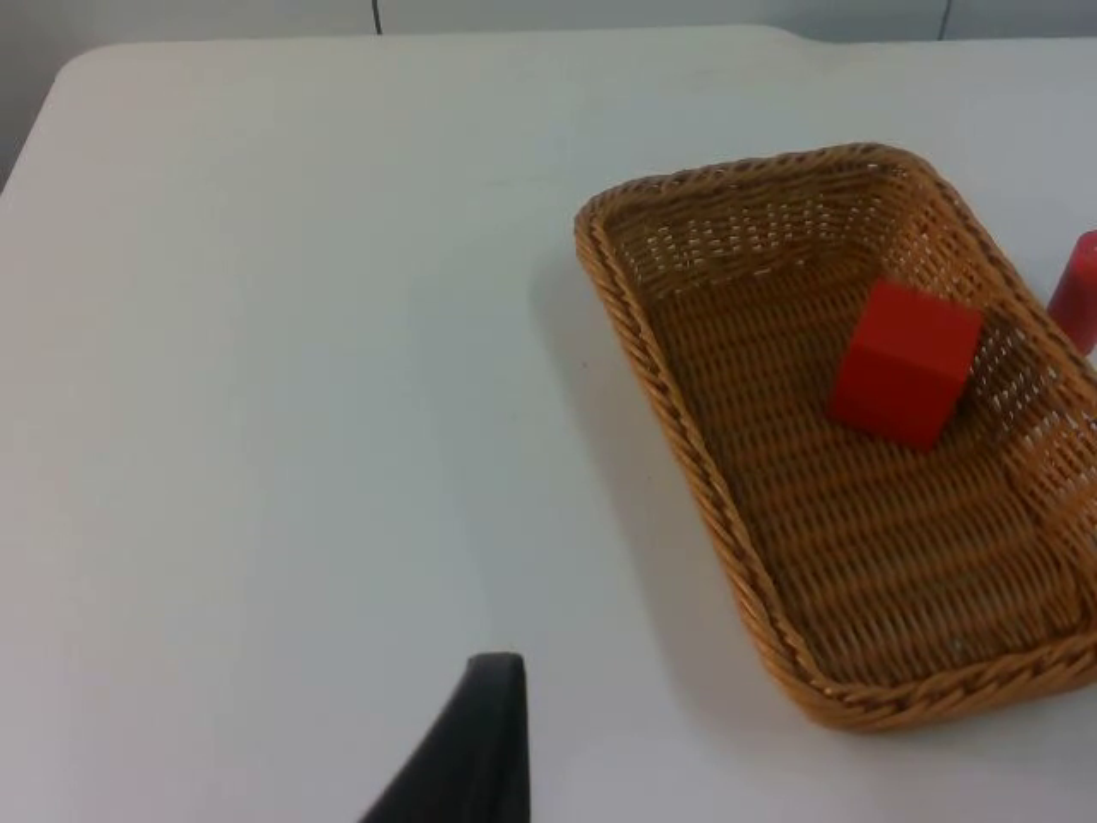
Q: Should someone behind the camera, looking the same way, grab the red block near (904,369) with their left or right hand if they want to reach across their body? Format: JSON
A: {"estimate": "left"}
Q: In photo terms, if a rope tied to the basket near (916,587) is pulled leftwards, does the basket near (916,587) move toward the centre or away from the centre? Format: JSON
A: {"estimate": "toward the centre"}
